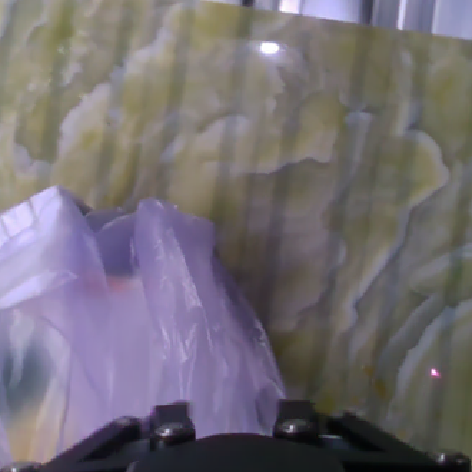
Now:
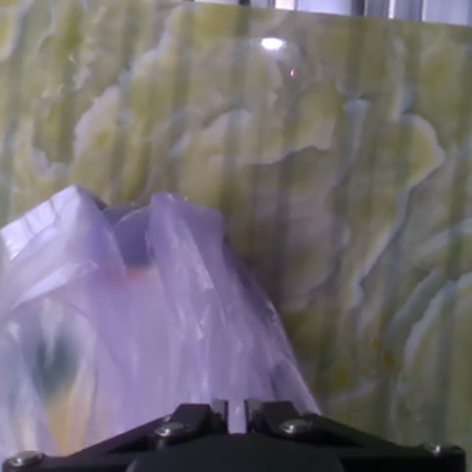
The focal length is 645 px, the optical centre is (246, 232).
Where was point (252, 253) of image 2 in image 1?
[242, 268]
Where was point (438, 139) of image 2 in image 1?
[443, 158]
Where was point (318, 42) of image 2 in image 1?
[322, 49]
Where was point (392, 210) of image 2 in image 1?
[391, 230]
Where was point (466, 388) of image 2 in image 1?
[460, 421]
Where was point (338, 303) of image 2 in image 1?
[329, 325]
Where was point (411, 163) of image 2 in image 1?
[413, 182]
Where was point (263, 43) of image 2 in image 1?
[263, 47]
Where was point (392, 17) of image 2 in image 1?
[401, 28]
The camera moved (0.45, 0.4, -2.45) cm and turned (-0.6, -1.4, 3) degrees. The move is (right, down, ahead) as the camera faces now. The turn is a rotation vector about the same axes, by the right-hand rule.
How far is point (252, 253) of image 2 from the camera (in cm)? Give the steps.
Match in image 1: (242, 268)
Lens distortion: small
With the camera's turn undone = (242, 268) rotated by (0.6, 1.4, -3) degrees = (259, 261)
Parallax in y = 261 - 253 = 8 px, too small to triangulate
Estimated depth ~ 45.5 cm
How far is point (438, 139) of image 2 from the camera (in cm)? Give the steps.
Match in image 1: (443, 158)
Lens distortion: small
With the camera's turn undone = (443, 158) rotated by (0.6, 1.4, -3) degrees = (456, 140)
Parallax in x = 456 - 438 = 18 px
Pixels from centre = 456 - 246 = 210 px
Depth = (focal length * move right - pixels from centre * move ahead) / parallax = (645 * 0.45 - 210 * (-2.45)) / 18 = (290.25 - (-514.5)) / 18 = 804.75 / 18 = 44.7 cm
